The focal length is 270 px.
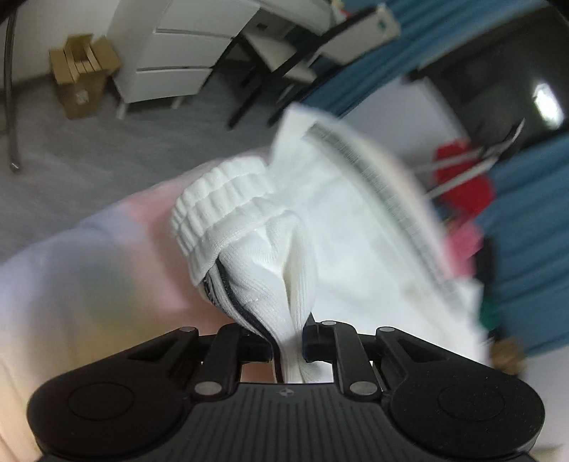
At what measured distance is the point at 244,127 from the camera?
4.560ft

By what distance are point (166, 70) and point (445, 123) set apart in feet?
5.123

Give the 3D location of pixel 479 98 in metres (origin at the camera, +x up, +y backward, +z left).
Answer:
(0.948, -1.158, -1.258)

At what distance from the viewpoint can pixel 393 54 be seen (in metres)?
1.200

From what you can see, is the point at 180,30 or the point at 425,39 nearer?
the point at 180,30

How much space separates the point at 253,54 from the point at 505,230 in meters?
1.799

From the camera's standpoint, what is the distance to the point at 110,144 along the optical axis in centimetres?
81.9

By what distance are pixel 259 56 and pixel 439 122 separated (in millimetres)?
1145

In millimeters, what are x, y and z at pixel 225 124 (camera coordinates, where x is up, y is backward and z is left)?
(656, -1298, 320)

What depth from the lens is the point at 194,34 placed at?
2.184 feet

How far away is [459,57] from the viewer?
1.106m

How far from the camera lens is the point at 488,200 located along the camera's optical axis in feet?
4.135

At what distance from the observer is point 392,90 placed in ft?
4.588

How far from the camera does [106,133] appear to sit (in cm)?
82.0

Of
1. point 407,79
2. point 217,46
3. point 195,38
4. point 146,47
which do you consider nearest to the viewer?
point 146,47

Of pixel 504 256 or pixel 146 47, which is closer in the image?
pixel 146 47

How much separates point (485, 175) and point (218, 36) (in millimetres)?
1592
